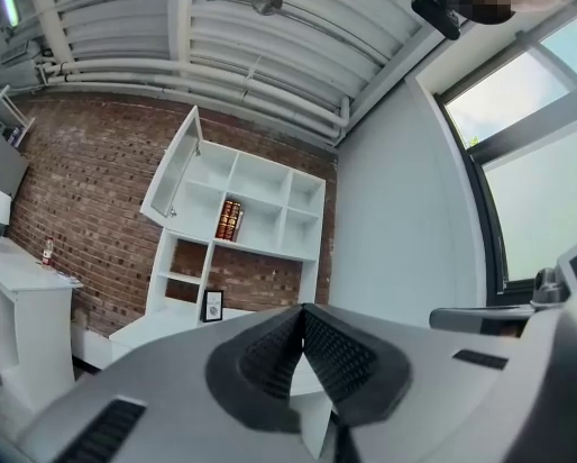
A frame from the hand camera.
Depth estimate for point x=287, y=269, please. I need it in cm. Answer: 138.6
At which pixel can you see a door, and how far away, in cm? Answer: x=170, y=172, 75.1 cm
